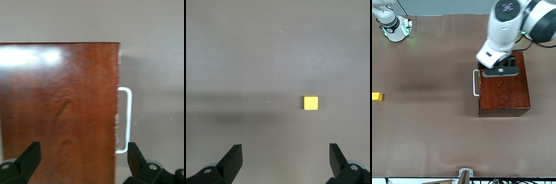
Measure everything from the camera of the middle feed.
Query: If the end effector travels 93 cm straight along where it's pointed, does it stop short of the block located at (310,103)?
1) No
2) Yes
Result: 1
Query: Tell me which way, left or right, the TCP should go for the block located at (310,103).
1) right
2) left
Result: 1
